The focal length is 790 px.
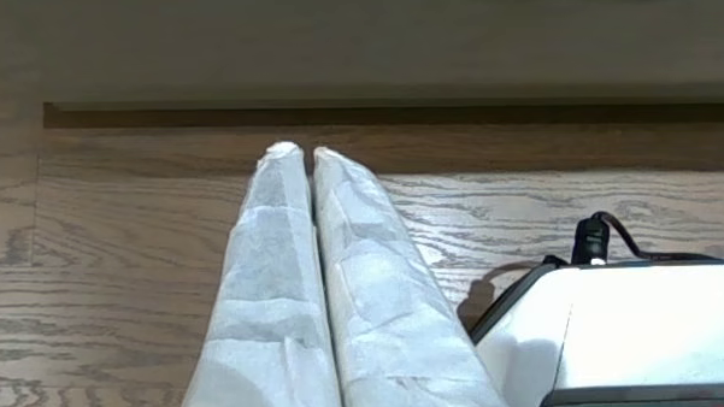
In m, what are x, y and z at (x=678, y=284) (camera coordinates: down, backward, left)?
(0.064, -0.651, -0.239)

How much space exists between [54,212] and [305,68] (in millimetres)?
328

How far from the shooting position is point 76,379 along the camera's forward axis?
31.82 inches

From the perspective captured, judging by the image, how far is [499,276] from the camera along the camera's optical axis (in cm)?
90.3

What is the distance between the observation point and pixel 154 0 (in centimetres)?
61.8

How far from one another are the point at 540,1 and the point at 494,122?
270 mm

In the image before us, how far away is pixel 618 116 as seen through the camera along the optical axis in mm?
961

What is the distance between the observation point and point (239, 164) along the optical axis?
88.3 cm

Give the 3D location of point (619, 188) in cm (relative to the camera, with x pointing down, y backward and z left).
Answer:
(-1.6, -94.6, -28.4)

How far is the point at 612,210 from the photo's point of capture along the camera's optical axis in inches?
36.89

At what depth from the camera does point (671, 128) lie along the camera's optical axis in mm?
968

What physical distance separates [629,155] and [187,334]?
53.8 cm

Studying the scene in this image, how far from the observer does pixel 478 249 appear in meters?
0.907

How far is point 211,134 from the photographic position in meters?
0.887

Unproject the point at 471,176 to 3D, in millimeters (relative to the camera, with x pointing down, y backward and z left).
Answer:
(-30, -923, -119)

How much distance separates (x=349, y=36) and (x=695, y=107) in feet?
1.549

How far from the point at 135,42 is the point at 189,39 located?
0.161 feet
